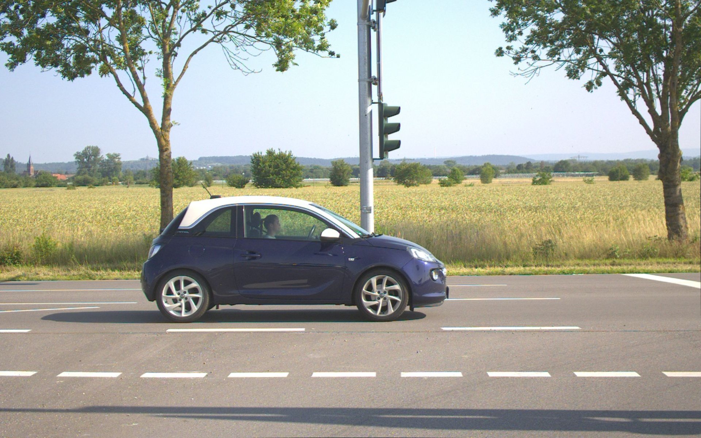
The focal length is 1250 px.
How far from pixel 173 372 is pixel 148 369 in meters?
0.28

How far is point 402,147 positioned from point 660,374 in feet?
51.8

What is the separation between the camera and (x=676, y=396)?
9123 mm

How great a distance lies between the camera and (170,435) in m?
7.70

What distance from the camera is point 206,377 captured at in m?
10.2

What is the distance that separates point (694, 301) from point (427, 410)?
31.7 feet

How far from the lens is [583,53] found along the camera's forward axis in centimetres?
3771

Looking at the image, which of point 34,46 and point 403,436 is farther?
point 34,46

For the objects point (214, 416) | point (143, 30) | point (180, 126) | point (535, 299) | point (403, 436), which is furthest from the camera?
point (143, 30)

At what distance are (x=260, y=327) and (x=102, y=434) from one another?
21.0ft

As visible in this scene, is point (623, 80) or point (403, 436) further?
point (623, 80)

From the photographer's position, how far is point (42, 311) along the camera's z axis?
644 inches

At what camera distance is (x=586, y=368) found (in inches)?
416

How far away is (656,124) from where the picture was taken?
34.9 meters

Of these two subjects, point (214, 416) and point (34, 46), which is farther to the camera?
point (34, 46)

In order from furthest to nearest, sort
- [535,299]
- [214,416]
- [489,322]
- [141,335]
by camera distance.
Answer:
[535,299] > [489,322] > [141,335] > [214,416]

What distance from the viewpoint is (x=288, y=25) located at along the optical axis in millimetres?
32451

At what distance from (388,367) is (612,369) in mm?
1894

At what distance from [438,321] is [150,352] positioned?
4096 millimetres

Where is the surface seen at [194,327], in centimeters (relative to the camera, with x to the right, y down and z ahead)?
(-174, 127, 1414)

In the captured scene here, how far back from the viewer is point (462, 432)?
7.77m

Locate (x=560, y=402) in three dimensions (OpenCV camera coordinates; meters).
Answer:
(1.50, 1.32, 8.83)

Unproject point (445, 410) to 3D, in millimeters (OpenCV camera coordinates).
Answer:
(676, 1350, 8659)
